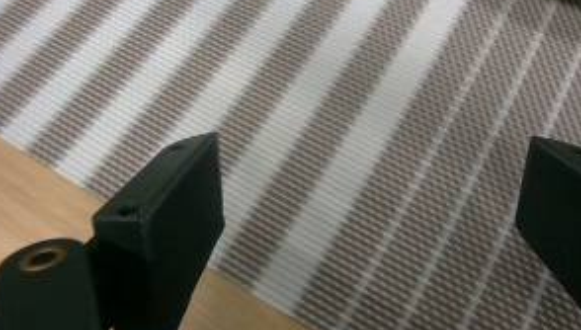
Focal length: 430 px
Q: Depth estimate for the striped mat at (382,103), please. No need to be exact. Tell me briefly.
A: It's 121 mm away.
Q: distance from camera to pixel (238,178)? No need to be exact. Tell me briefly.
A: Pixel (238,178) sits about 118 mm away.
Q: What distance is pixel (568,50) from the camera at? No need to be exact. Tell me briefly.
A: Close to 119 mm.
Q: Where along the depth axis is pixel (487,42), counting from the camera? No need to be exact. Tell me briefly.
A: Maybe 123 mm.
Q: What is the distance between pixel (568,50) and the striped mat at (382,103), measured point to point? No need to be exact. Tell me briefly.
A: Around 59 mm.
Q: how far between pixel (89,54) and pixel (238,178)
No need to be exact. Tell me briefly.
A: Just about 65 mm.
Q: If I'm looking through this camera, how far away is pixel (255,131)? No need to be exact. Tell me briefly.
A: That's 122 mm.
